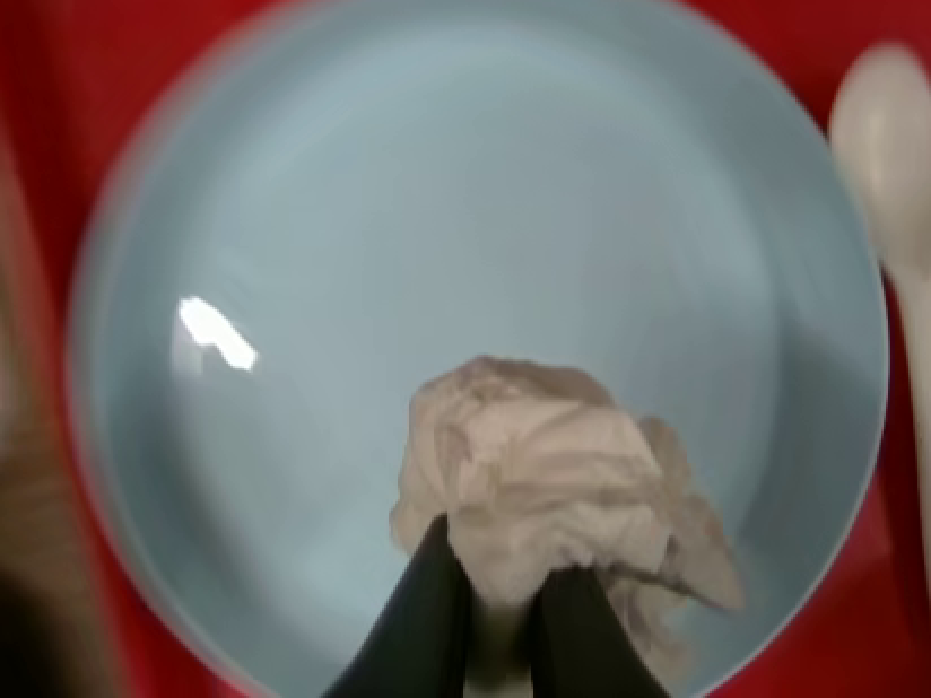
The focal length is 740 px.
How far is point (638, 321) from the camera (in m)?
0.187
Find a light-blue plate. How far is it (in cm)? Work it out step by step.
Pixel: (477, 163)
Endpoints: (70, 327), (884, 322)
Apparent size = √((884 - 70)² + (327 - 322)²) = 814 px
Actual size ≈ 18.8 cm
Distance from the camera = focal length × actual size / apparent size = 740 × 18.8 / 814 = 17.1 cm
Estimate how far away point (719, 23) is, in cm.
18.7
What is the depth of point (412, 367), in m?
0.184
